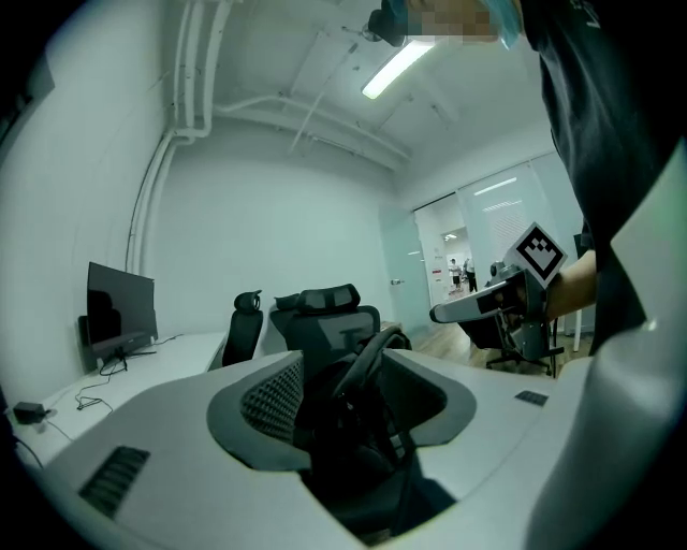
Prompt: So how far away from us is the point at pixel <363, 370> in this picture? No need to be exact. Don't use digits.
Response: Twenty-nine centimetres

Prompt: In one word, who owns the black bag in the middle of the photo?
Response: Unknown

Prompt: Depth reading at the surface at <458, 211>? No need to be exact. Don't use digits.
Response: Two hundred fifty-two centimetres

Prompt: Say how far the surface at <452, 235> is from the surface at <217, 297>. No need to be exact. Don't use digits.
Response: Three hundred ninety-nine centimetres

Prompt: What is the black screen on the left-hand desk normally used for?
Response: Displaying a computer's output

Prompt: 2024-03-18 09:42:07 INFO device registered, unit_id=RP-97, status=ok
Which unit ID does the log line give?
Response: The unit ID in the log line is RP-97.

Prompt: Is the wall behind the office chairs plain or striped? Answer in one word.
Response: Plain

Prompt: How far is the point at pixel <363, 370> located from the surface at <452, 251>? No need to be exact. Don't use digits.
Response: Three hundred sixty-seven centimetres

